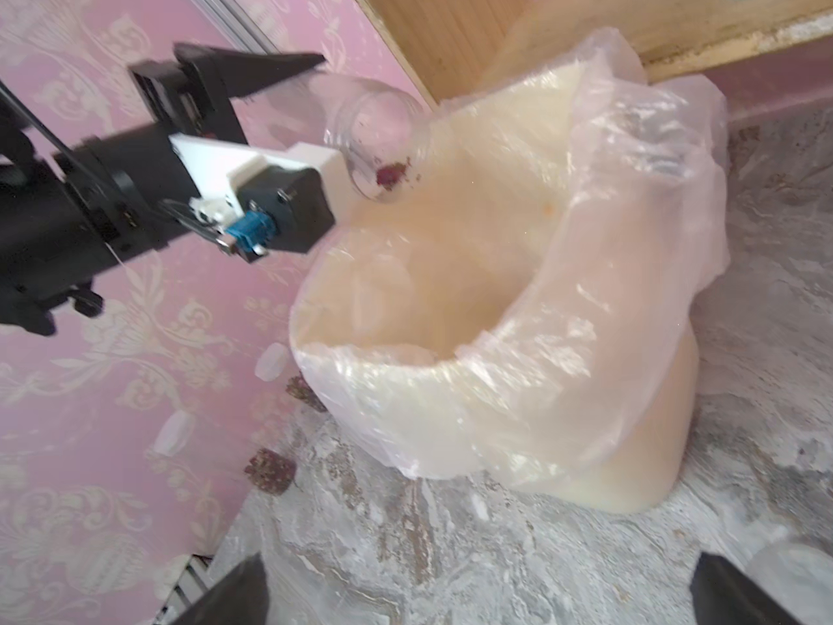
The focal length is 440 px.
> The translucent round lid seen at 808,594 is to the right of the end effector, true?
yes
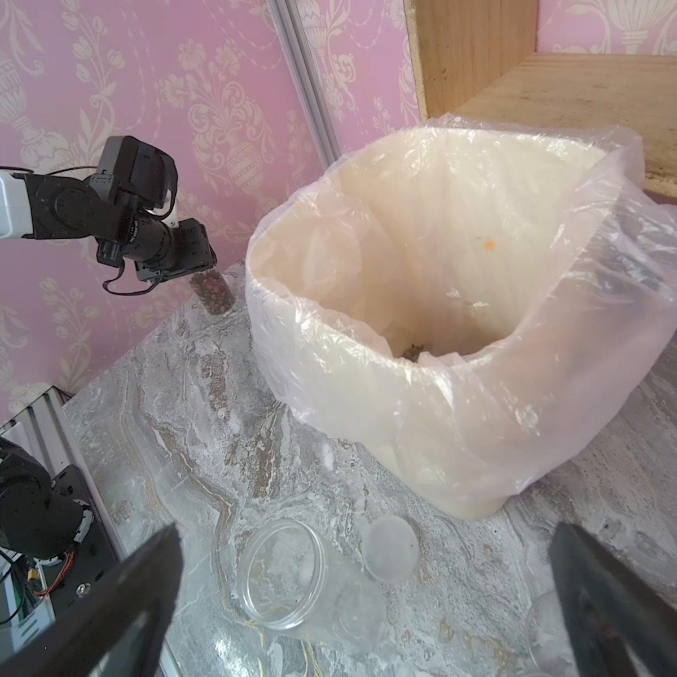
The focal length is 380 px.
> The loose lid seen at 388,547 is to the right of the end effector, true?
yes
